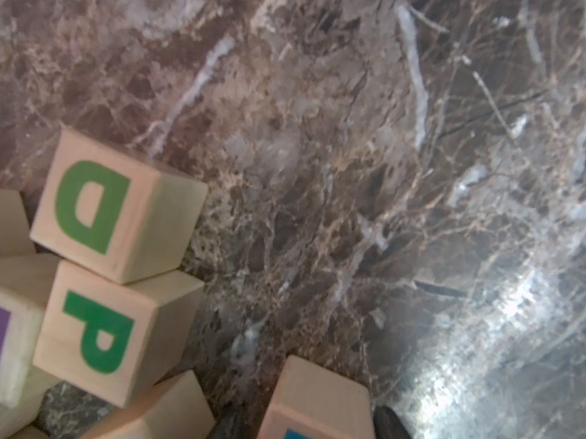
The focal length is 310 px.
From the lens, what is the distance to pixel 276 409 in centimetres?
7.7

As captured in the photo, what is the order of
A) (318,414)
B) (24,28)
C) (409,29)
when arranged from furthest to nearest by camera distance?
(24,28) > (409,29) > (318,414)

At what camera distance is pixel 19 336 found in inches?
3.39

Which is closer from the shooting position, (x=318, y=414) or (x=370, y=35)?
(x=318, y=414)

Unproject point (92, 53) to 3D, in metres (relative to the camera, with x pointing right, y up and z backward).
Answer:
(-0.070, 0.054, -0.115)

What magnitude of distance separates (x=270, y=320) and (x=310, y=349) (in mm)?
17

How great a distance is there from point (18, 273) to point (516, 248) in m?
0.15

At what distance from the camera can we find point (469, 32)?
96mm

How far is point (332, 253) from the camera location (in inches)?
4.06

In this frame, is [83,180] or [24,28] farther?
[24,28]

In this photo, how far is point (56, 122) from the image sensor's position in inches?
4.63

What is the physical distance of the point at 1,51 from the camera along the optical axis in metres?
0.12

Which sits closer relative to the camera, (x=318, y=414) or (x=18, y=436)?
(x=318, y=414)

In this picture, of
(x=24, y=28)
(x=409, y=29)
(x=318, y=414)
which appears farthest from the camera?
(x=24, y=28)

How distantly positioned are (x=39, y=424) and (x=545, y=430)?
0.18m

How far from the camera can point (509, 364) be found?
0.310 ft

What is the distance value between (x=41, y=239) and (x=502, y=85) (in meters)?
0.14

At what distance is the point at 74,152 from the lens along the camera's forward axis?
0.274 feet

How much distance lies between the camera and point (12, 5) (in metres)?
0.12

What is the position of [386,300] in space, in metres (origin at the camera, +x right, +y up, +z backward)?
(0.031, -0.025, -0.100)

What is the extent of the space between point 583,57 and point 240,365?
142 millimetres

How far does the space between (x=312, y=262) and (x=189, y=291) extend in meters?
0.04

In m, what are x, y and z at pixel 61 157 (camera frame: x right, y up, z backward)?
(-0.060, 0.015, -0.084)
